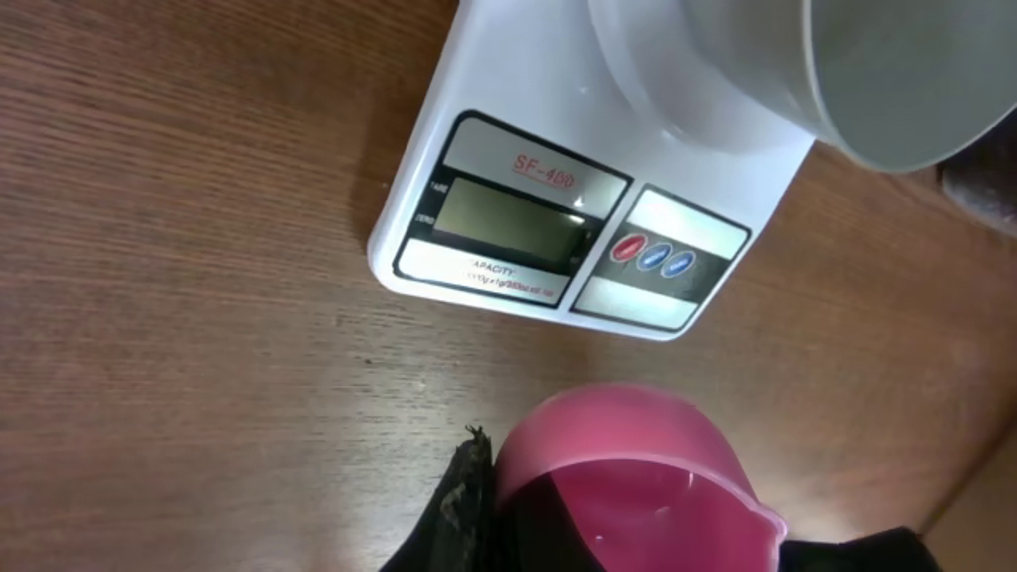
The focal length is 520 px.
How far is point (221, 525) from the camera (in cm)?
19.5
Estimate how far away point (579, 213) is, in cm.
17.7
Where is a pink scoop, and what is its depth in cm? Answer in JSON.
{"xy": [633, 450], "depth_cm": 6.9}
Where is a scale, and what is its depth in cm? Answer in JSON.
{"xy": [598, 167], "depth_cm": 16.9}
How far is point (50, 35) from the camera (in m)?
0.115
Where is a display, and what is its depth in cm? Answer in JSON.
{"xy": [485, 215], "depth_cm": 16.3}
